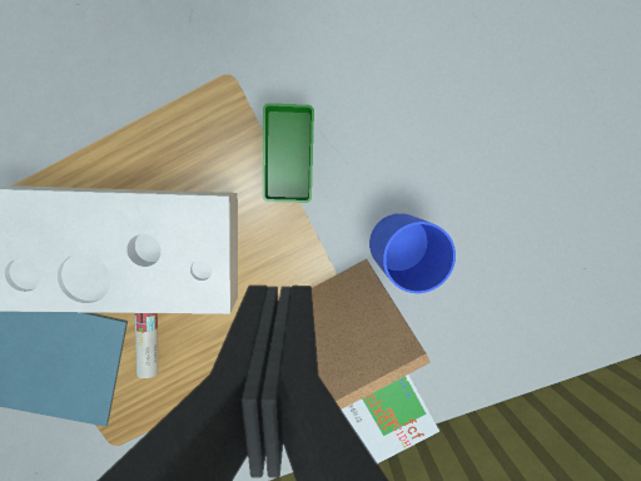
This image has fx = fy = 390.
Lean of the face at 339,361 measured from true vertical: 20 degrees
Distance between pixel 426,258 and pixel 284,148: 15.9 centimeters
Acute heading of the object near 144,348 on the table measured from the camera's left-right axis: 87 degrees
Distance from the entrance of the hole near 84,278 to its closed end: 0.6 centimeters
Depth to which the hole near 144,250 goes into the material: 1.5 centimeters
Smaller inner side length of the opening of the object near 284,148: 3.5 centimeters
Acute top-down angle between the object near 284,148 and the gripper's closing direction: 89 degrees
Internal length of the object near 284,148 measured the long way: 7.1 centimeters
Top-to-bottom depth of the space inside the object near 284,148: 3.1 centimeters
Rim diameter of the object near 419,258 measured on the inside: 5.3 centimeters
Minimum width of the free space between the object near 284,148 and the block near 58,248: 2.5 centimeters
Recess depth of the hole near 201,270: 0.6 centimeters
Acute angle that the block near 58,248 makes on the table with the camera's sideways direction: 2 degrees
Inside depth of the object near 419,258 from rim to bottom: 5.9 centimeters
